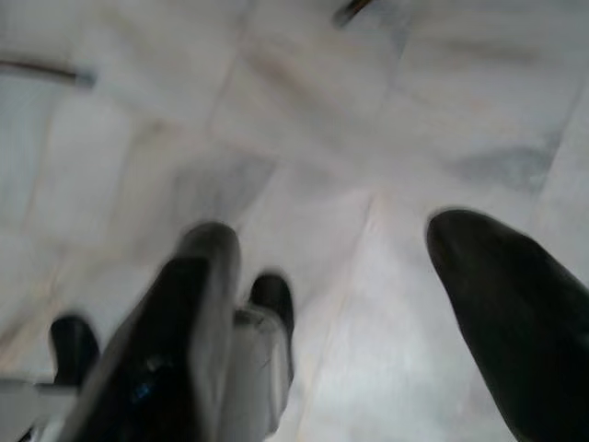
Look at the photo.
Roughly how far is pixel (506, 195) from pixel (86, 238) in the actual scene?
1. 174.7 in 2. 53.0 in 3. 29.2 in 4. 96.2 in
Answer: 3. 29.2 in
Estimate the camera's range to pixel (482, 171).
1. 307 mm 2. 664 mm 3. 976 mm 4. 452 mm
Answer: 2. 664 mm
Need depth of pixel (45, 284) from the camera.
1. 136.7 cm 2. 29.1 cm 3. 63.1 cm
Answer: 3. 63.1 cm
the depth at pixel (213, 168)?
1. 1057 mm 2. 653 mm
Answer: 2. 653 mm
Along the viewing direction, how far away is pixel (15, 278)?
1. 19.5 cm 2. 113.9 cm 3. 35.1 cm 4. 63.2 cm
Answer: 4. 63.2 cm
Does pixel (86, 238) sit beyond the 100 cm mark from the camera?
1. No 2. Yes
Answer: 1. No
